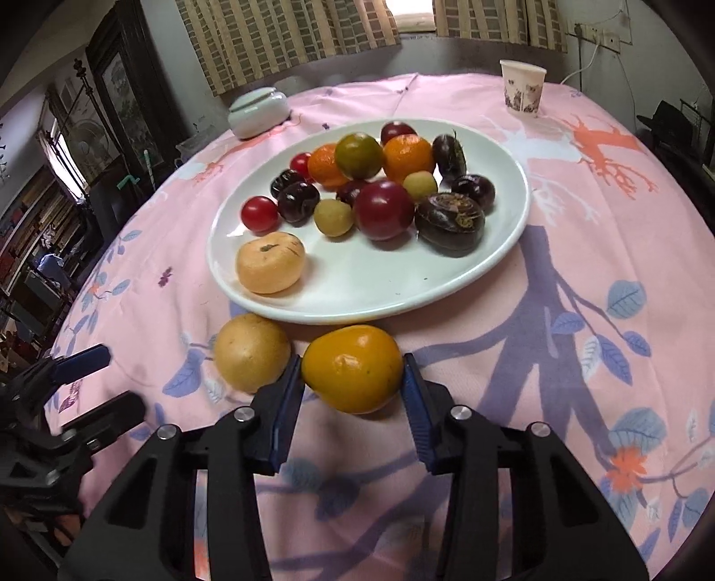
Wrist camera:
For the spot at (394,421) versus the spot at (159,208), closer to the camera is the spot at (394,421).
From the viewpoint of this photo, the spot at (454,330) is 14.0 cm away.
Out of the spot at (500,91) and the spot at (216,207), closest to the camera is the spot at (216,207).
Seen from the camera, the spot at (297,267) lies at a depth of 16.6 cm.
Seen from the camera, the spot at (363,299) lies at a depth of 16.1 cm.
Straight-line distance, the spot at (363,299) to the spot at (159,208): 44.5 cm.
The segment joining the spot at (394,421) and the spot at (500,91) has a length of 55.7 cm.
